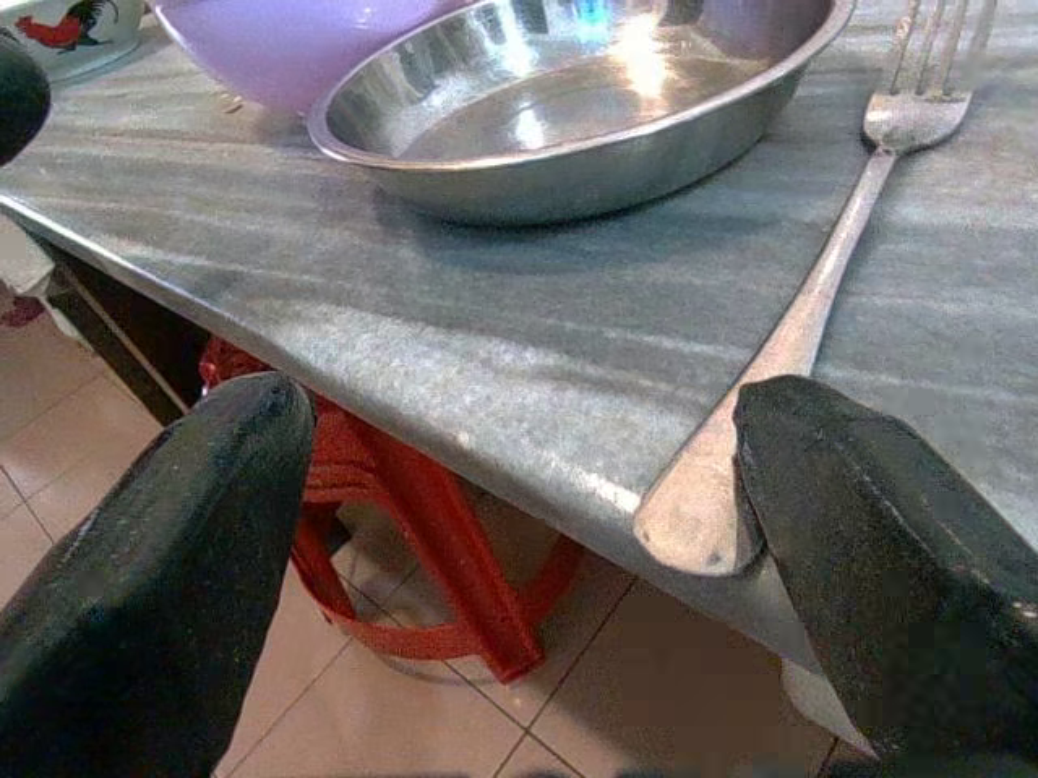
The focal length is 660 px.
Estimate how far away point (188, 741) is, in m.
0.064
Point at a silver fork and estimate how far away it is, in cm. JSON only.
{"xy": [690, 527], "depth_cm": 9.8}
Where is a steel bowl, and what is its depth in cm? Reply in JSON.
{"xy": [516, 112], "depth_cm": 22.6}
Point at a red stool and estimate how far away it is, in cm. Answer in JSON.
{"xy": [362, 465], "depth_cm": 56.7}
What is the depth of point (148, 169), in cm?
31.9
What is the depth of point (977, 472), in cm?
9.2
